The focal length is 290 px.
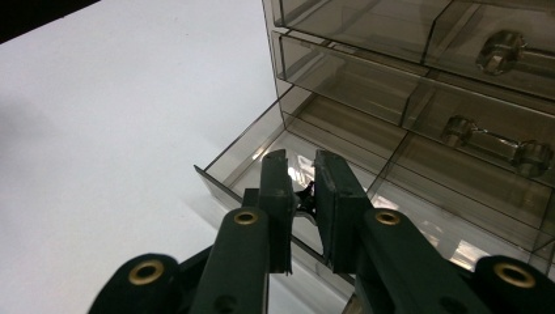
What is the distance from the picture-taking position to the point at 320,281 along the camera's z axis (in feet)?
0.441

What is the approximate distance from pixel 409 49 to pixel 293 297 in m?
0.119

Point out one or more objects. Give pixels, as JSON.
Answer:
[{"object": "pulled-out bottom drawer", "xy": [262, 153]}]

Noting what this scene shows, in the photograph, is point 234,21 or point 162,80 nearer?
point 162,80

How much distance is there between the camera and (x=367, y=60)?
0.417ft

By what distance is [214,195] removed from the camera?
173 mm

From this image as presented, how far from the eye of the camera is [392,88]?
0.127m

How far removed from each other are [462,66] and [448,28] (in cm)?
1.5

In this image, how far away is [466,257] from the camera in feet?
0.437

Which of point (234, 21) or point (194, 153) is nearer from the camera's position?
point (194, 153)

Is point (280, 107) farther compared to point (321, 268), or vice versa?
point (280, 107)

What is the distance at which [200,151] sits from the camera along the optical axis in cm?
19.8

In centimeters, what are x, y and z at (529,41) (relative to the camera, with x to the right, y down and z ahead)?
(7.7, -3.5, 8.7)

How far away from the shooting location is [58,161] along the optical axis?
0.209 meters

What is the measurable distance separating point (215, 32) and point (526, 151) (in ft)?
0.948

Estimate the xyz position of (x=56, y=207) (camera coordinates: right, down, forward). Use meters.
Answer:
(-0.143, 0.033, 0.183)

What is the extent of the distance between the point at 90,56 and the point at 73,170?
166 millimetres

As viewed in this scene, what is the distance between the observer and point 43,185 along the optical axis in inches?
7.72
